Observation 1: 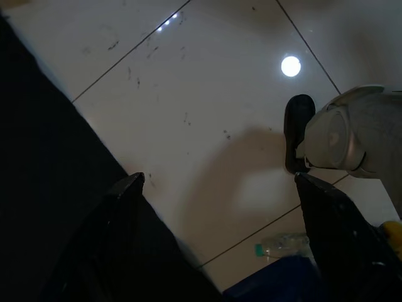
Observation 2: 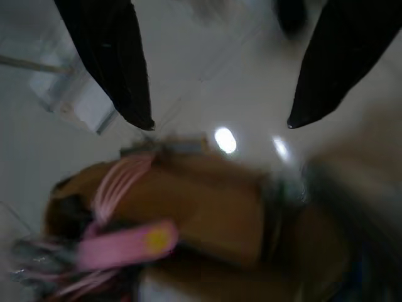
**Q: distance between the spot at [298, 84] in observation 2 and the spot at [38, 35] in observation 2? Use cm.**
Approximately 105.5cm

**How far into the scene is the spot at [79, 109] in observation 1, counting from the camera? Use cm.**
Approximately 61.8cm

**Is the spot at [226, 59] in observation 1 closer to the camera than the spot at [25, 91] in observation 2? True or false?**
True

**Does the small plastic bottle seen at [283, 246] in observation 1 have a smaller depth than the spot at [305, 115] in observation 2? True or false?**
False

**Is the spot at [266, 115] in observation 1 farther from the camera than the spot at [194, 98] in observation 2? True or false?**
False

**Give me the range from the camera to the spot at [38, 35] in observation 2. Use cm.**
Approximately 86.6cm

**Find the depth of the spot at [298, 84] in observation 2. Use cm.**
Approximately 10.0cm

